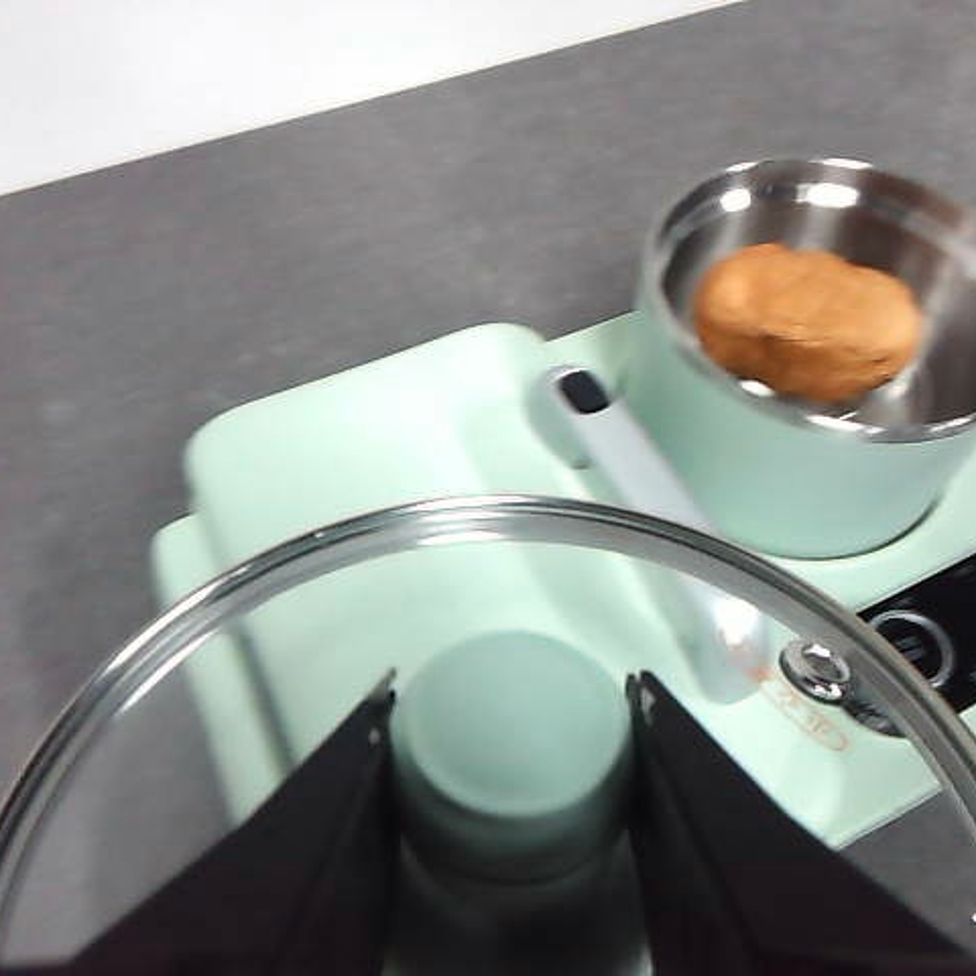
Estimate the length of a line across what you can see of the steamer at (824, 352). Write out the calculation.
Actual size ≈ 15.0 cm
Opposite edges: (660, 221), (960, 461)
Size in the image = sqrt((960 - 660)^2 + (461 - 221)^2) = 384 px
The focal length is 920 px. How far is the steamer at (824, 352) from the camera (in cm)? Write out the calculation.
Distance = focal length * actual size / size in the image = 920 * 15.0 / 384 = 35.9 cm
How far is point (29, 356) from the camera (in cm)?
51.8
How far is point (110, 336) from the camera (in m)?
0.53
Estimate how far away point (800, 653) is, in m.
0.18
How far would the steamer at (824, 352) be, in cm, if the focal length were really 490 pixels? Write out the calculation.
Distance = focal length * actual size / size in the image = 490 * 15.0 / 384 = 19.1 cm
